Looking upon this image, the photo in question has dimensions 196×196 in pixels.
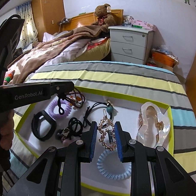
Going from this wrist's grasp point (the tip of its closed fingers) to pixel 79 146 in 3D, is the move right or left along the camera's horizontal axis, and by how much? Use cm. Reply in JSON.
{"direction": "left", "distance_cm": 2.7}

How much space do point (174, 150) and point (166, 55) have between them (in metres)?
1.104

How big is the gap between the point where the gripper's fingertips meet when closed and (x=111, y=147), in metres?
0.032

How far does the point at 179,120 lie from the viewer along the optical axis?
0.136 metres

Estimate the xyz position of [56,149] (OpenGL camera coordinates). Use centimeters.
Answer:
(-3.7, -4.3, -6.6)

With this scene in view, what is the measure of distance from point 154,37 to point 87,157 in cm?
133.0

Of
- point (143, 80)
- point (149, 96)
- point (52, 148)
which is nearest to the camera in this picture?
point (52, 148)

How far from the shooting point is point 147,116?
124 millimetres

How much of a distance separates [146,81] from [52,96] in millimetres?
256

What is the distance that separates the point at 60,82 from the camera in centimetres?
13.8

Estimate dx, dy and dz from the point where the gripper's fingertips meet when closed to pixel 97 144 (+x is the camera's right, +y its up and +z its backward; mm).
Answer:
(-13, -33, -8)

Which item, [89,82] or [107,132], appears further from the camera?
[89,82]

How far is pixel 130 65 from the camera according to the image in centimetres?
28.4

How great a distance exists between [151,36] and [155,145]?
1112 mm

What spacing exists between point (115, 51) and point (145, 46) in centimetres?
34.1

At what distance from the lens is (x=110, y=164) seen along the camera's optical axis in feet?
0.356

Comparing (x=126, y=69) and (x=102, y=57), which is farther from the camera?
(x=102, y=57)

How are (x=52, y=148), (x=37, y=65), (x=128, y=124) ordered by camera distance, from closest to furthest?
(x=52, y=148)
(x=128, y=124)
(x=37, y=65)

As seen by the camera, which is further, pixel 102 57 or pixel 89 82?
pixel 102 57

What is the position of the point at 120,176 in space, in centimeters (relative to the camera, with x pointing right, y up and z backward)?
(2.9, -10.9, -9.3)

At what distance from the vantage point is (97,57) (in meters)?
0.861

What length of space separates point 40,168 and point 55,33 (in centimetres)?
230.4

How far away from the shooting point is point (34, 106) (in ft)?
0.595

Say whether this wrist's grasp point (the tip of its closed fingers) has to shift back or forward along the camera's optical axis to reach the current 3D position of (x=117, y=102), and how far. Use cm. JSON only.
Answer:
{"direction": "forward", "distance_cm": 4.6}

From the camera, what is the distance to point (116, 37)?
78.2 centimetres

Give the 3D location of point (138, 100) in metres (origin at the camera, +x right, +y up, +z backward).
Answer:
(0.070, -0.003, -0.152)

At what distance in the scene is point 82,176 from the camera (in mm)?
100
